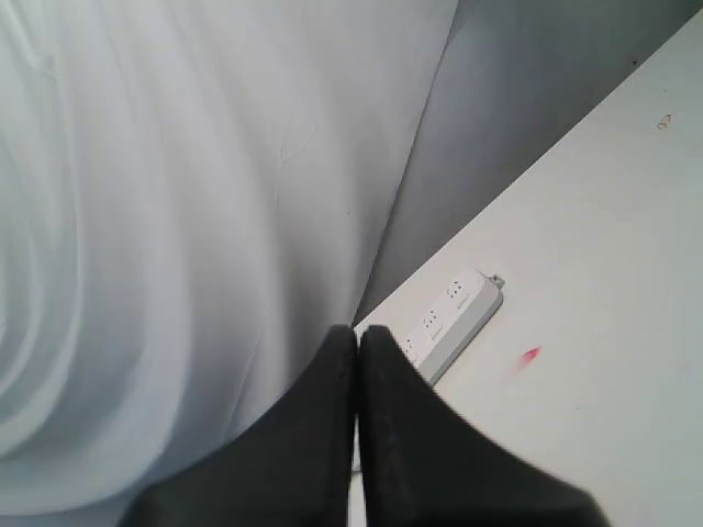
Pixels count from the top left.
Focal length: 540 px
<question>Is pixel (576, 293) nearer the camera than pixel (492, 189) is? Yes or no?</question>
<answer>Yes.</answer>
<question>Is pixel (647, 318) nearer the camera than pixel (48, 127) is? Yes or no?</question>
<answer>Yes.</answer>
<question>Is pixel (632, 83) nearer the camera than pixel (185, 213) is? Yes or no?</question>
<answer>Yes.</answer>
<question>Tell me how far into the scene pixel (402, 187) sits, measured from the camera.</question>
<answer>About 1048 mm.</answer>
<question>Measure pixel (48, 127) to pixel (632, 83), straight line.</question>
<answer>About 968 mm.</answer>
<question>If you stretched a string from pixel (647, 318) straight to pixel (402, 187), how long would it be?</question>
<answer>About 687 mm.</answer>
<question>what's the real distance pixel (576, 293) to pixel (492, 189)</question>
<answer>About 579 mm.</answer>
